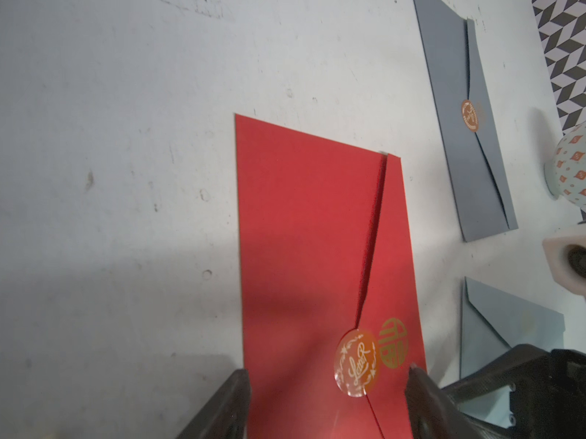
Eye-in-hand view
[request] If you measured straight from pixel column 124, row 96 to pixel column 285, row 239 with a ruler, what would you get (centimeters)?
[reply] 8.2 cm
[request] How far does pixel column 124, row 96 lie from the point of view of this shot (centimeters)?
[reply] 10.3 cm
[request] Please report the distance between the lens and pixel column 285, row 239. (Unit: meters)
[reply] 0.121 m
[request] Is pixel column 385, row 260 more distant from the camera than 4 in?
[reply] yes
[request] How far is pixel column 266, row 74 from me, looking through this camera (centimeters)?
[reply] 13.5 cm
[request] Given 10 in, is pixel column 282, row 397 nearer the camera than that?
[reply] yes
